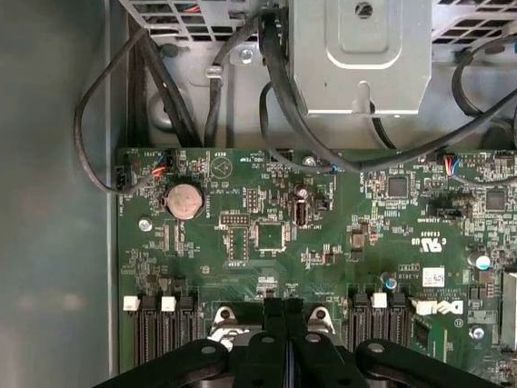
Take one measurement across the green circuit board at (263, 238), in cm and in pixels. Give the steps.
Physical size ≈ 22.7 cm
Endpoints: (118, 216), (500, 275)
Size in the image = √((500 - 118)² + (275 - 216)²) = 387 px
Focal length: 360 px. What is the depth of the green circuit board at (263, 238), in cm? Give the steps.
Distance from the camera = focal length · physical size / size in the image = 360 · 22.7 / 387 = 21.1 cm
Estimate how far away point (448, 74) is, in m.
0.221
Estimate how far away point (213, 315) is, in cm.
21.0
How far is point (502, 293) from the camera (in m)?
0.211
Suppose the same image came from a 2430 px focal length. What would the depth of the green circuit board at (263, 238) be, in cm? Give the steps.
Distance from the camera = focal length · physical size / size in the image = 2430 · 22.7 / 387 = 142.5 cm
